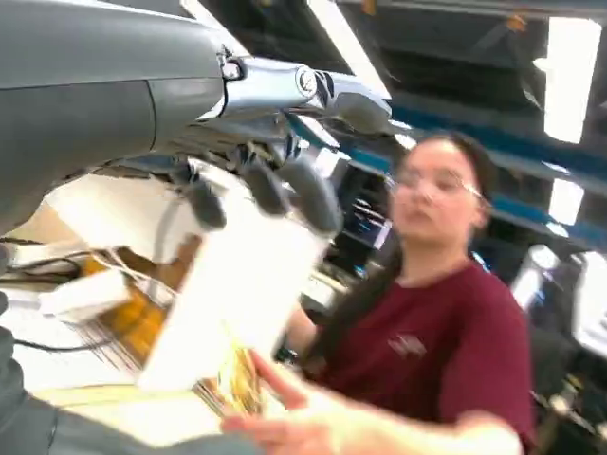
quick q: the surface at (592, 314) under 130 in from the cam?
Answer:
Yes.
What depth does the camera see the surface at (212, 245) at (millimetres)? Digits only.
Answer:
395
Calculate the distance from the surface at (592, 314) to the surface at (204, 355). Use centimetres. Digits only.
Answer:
150.6
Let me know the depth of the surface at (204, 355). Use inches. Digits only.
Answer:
17.5
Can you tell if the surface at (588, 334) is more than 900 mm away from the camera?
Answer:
Yes.
